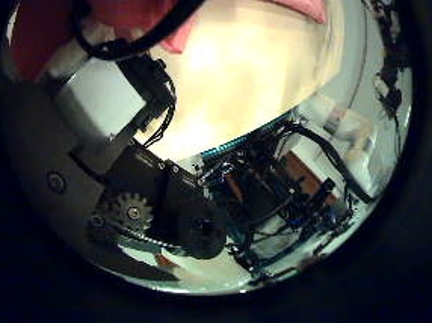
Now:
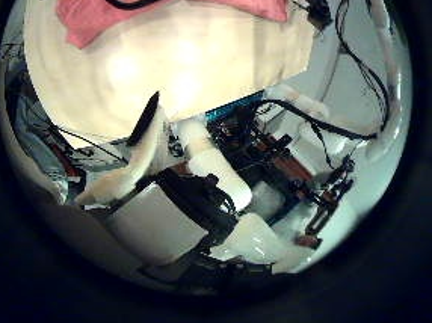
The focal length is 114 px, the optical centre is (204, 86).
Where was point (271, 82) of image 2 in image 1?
[307, 92]
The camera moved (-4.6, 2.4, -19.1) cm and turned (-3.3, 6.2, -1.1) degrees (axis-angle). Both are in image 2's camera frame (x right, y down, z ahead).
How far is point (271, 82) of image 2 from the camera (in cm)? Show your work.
Match in image 1: (307, 92)
Lens distortion: too large to triangulate
Estimated depth ≈ 45.2 cm
